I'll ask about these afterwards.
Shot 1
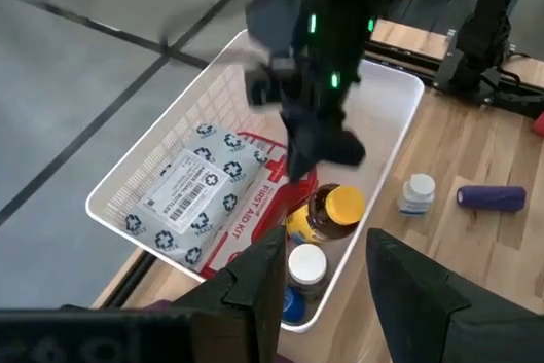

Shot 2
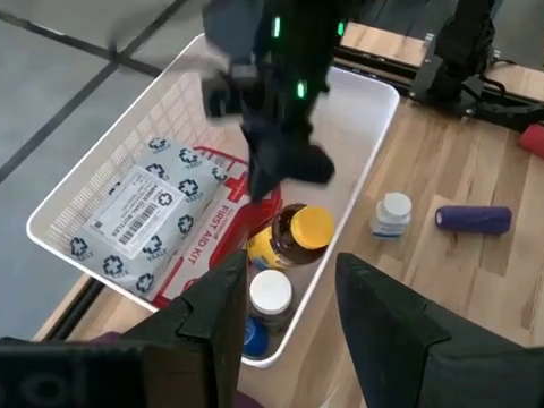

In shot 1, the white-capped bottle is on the right.
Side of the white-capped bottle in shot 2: right.
